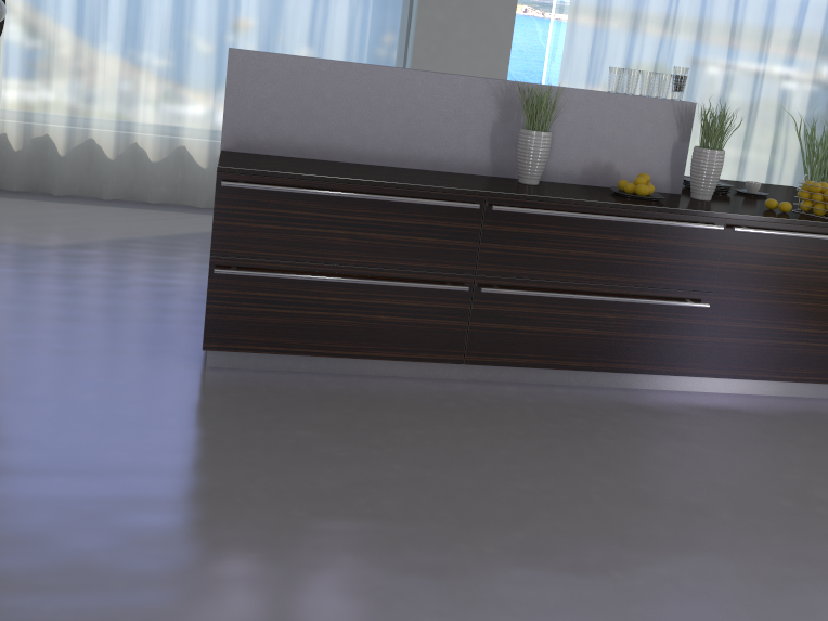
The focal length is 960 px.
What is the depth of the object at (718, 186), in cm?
495.1
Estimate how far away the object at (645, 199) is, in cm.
441.1
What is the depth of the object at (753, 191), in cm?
501.5
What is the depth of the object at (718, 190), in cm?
495.3
